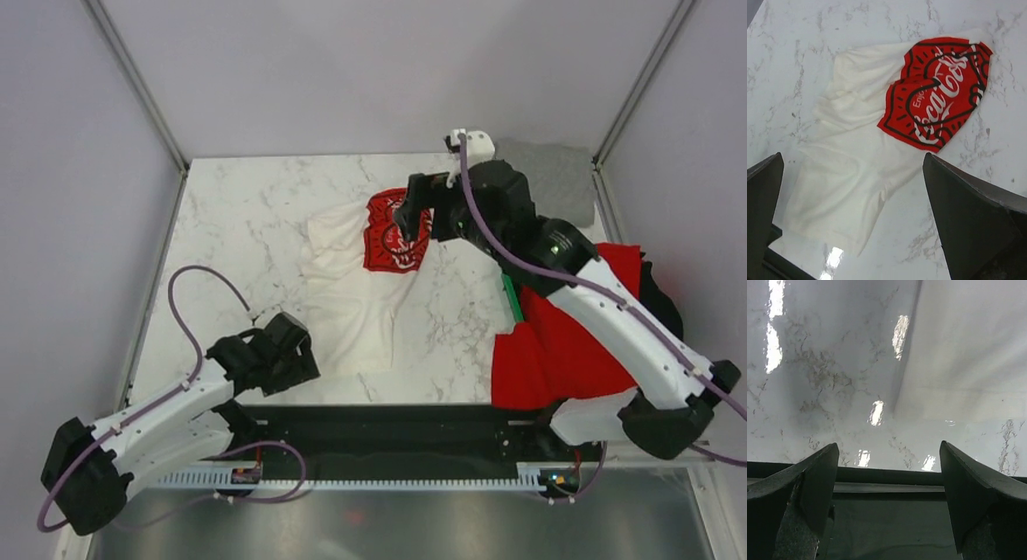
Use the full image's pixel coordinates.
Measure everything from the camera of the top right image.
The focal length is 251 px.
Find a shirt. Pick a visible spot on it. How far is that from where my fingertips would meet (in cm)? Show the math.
Where the fingertips would meet: at (852, 161), depth ≈ 14.9 cm
Shirt: at (850, 158), depth ≈ 52.9 cm
Ahead = object depth − fingertip depth = 52.9 − 14.9 = 38.0 cm
Right of the fingertips ≈ -0.9 cm
Down from the fingertips ≈ 4.5 cm
Total distance = √(ahead² + right² + down²) = √(38.0² + (-0.9)² + 4.5²) = 38.3 cm
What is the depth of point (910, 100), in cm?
48.9
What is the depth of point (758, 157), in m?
0.595
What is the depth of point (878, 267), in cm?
45.2
